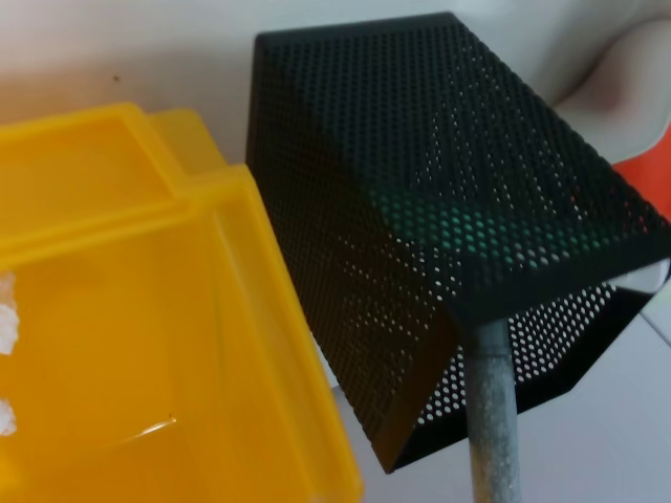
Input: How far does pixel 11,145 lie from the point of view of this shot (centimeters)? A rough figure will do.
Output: 14 centimeters, roughly.
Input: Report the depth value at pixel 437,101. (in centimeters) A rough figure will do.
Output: About 18 centimeters from the camera.
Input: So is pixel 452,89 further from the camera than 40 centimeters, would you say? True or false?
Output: false
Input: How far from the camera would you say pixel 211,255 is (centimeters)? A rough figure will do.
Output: Roughly 14 centimeters from the viewpoint.
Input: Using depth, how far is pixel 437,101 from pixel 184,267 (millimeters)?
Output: Approximately 86 millimeters.
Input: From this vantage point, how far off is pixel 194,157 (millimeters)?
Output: Pixel 194,157 sits about 141 millimeters away.
